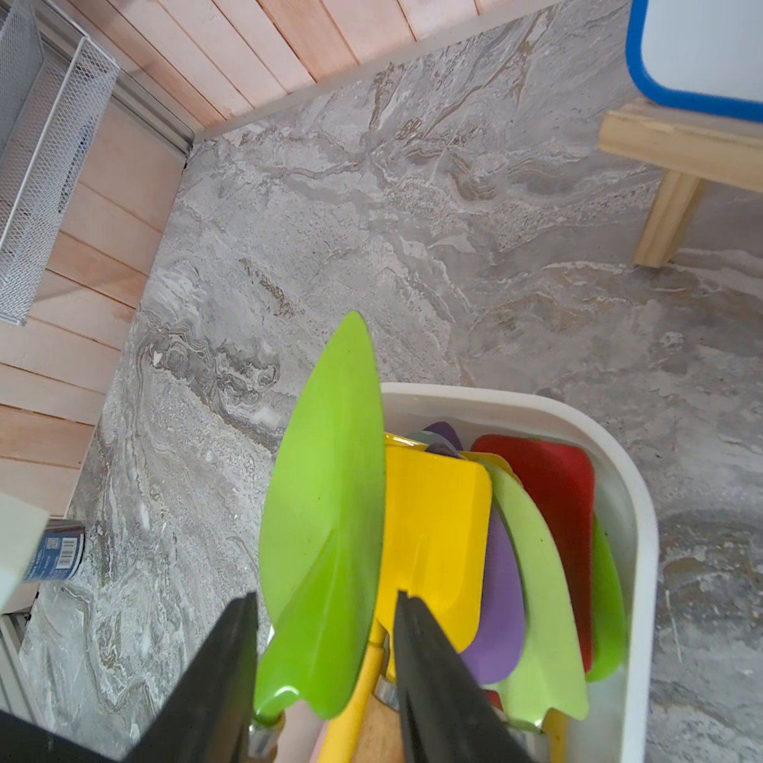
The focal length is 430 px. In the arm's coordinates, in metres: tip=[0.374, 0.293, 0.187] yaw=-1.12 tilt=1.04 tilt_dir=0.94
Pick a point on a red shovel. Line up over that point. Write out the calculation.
Red shovel: at (554, 470)
Where the gripper would land: (504, 597)
Offset right in the image: about 0.023 m
Offset up in the image: about 0.051 m
Image right, in the arm's axes = (cos(yaw), sin(yaw)) = (cos(-1.12), sin(-1.12)) = (0.436, -0.900)
Image up, in the arm's axes = (-sin(yaw), cos(yaw)) = (0.900, 0.436)
Move = offset right * image right + offset up * image up = 0.023 * (0.436, -0.900) + 0.051 * (0.900, 0.436) = (0.056, 0.002) m
Target = tip + move = (0.374, 0.293) + (0.056, 0.002) = (0.430, 0.295) m
Length of the move = sqrt(0.056^2 + 0.002^2) = 0.056 m
Lined up to begin with (within 0.02 m)? 0.056 >= 0.02, so no
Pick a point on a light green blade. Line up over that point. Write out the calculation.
Light green blade: at (546, 681)
Where the gripper would land: (504, 597)
Offset right in the image: about 0.009 m
Offset up in the image: about -0.028 m
Image right, in the arm's axes = (cos(yaw), sin(yaw)) = (cos(-1.12), sin(-1.12)) = (0.436, -0.900)
Image up, in the arm's axes = (-sin(yaw), cos(yaw)) = (0.900, 0.436)
Move = offset right * image right + offset up * image up = 0.009 * (0.436, -0.900) + (-0.028) * (0.900, 0.436) = (-0.021, -0.020) m
Target = tip + move = (0.374, 0.293) + (-0.021, -0.020) = (0.353, 0.273) m
Length of the move = sqrt((-0.021)^2 + (-0.020)^2) = 0.029 m
Lined up to begin with (within 0.02 m)? 0.029 >= 0.02, so no
